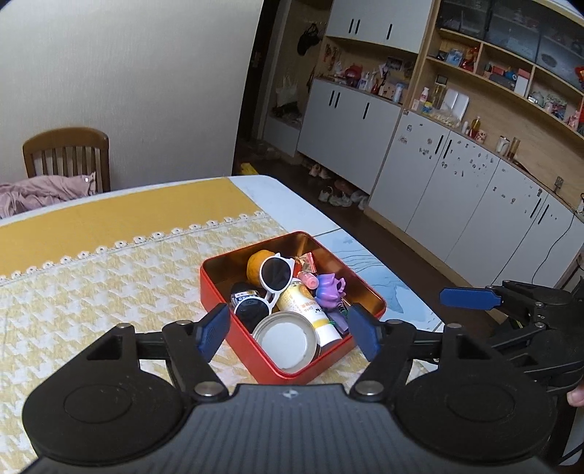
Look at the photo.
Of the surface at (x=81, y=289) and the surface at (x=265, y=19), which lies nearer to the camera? surface at (x=81, y=289)
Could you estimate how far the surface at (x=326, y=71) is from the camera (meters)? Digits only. 2.33
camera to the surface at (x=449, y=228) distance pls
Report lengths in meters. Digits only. 1.74
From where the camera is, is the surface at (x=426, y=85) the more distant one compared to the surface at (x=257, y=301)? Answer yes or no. Yes
